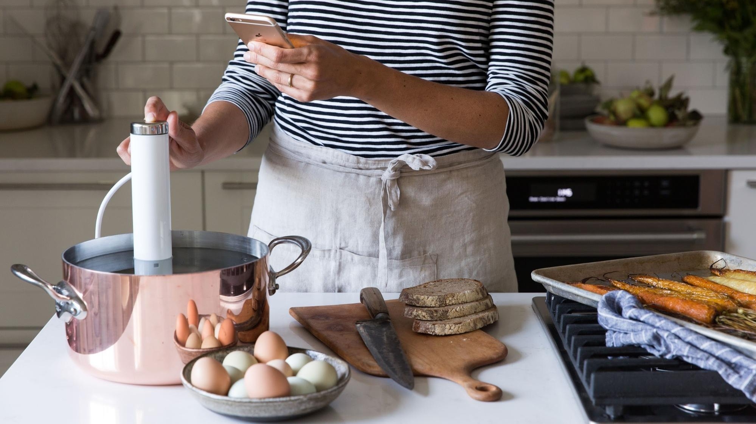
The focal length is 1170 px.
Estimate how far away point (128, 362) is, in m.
1.531
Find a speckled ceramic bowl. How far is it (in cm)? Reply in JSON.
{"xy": [269, 404], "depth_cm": 140.0}
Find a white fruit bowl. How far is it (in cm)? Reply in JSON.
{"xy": [640, 136], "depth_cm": 337.2}
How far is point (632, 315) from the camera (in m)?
1.548
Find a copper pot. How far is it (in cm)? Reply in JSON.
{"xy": [152, 304], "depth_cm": 149.0}
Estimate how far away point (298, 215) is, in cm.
223.6
